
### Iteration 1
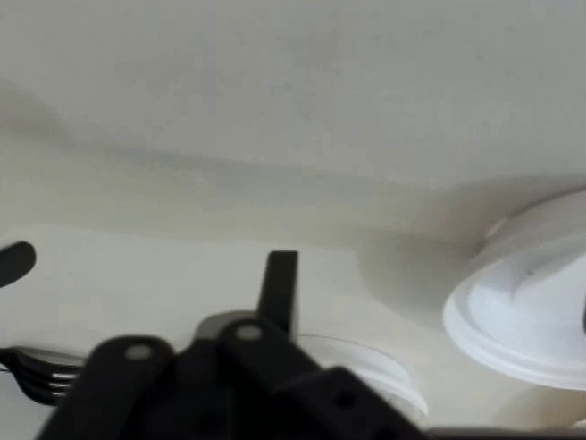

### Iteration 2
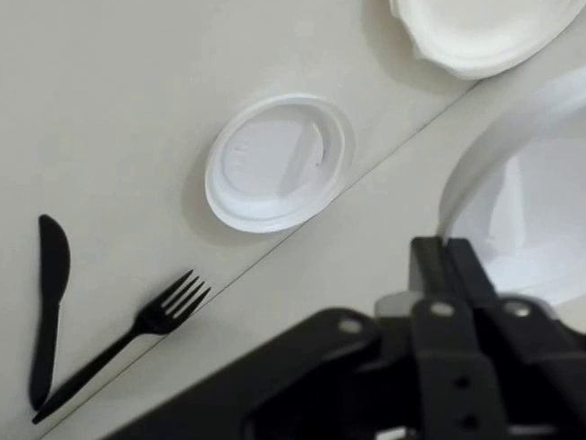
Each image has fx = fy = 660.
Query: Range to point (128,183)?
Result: 360 mm
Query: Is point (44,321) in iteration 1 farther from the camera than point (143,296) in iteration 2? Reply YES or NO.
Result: NO
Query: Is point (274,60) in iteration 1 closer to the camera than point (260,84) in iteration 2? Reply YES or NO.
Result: YES
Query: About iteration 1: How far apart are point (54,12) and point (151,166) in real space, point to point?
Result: 51 mm
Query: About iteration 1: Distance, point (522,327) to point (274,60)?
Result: 124 mm
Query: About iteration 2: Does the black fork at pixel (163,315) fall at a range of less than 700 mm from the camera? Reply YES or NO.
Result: YES
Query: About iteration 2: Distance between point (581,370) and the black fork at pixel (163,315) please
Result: 345 mm
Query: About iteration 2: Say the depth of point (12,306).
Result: 383 mm
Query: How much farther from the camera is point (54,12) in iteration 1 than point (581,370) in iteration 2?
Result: 42 mm
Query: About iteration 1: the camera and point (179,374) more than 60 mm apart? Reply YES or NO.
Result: YES
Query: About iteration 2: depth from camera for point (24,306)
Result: 386 mm
